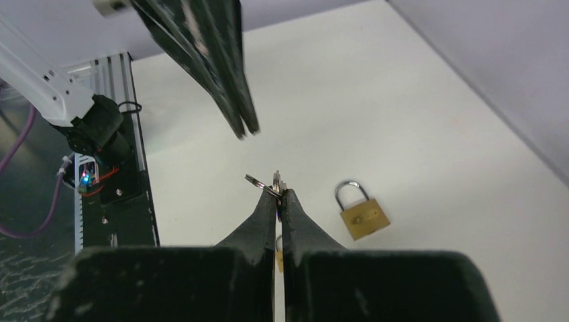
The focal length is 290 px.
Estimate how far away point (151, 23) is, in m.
0.147
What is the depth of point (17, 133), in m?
0.598
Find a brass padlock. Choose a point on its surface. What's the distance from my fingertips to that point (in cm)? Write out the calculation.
Where the fingertips would meet: pixel (280, 194), depth ≈ 15.0 cm
Brass padlock: pixel (364, 217), depth ≈ 47.8 cm
Ahead = object depth − fingertip depth = 47.8 − 15.0 = 32.8 cm
Right of the fingertips ≈ 13.6 cm
Down from the fingertips ≈ 7.5 cm
Total distance = √(ahead² + right² + down²) = √(32.8² + 13.6² + 7.5²) = 36.3 cm
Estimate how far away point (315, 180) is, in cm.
53.0
